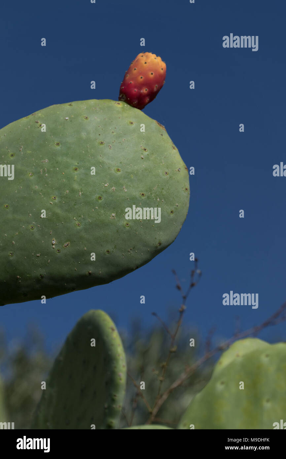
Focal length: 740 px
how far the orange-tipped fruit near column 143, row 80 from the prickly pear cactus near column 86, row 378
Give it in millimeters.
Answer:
About 422 millimeters, straight-line.
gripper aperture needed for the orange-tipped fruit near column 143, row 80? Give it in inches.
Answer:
Looks like 1.9 inches.
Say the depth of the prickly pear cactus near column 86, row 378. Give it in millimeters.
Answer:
Depth: 1055 millimeters.
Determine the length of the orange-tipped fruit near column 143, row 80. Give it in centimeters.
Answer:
I'd guess 7.3 centimeters.
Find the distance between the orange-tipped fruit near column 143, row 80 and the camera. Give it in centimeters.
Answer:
The orange-tipped fruit near column 143, row 80 sits about 96.6 centimeters away.
